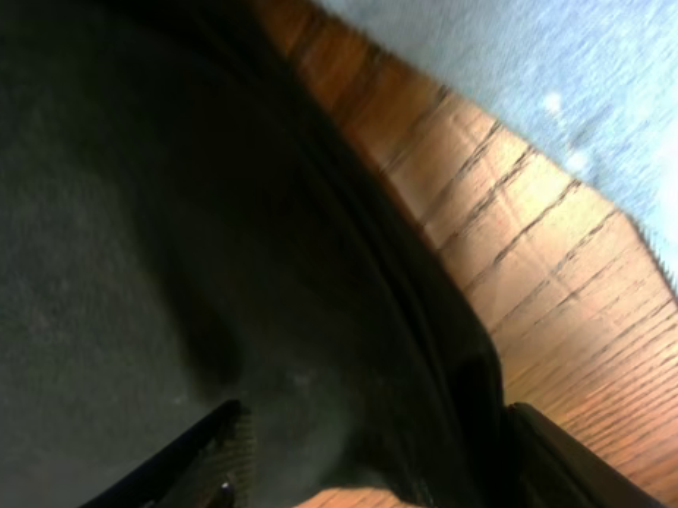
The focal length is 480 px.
does the point at [472, 242] sit further than 6 cm away from the lens
Yep
camera to the point at [529, 66] distance pls
7.0 cm or so.
How far is the point at [129, 442] from me, looking through this camera?
That's 12.1 cm.
Distance of the point at [504, 193] from the lens?
I'd say 8.5 cm.
Depth check: is the point at [565, 56] in front of the point at [533, 265] from the camera's point of view?
Yep
Please report the distance between the lens and the point at [169, 157].
Looks like 8.2 cm.
